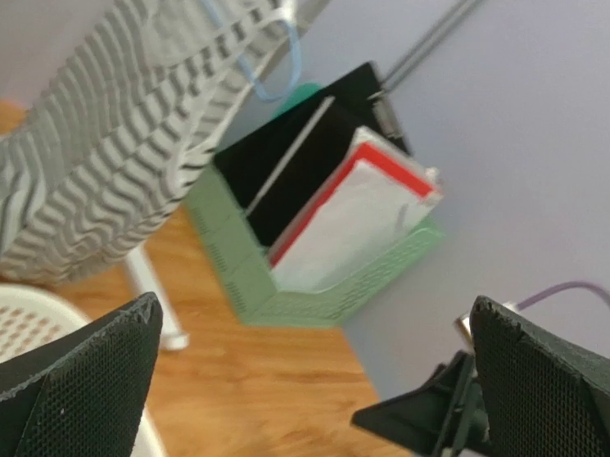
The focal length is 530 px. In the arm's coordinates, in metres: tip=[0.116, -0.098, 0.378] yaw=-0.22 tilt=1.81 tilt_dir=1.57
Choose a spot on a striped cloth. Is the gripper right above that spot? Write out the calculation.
Striped cloth: at (56, 192)
Going straight down, the gripper lands: below the picture
Error right in the picture ≈ -0.097 m
Error up in the picture ≈ 0.307 m
Picture right, in the arm's axes = (cos(yaw), sin(yaw)) = (cos(-0.22), sin(-0.22)) = (0.976, -0.218)
Picture up, in the arm's axes = (-sin(yaw), cos(yaw)) = (0.218, 0.976)
Move = error right · picture right + error up · picture up = -0.097 · (0.976, -0.218) + 0.307 · (0.218, 0.976) = (-0.028, 0.321) m
New position = tip + move = (0.116, -0.098) + (-0.028, 0.321) = (0.088, 0.223) m
Distance to move = √((-0.028)² + 0.321²) = 0.322 m
Lined up (within 0.02 m)? 0.322 ≥ 0.02, so no
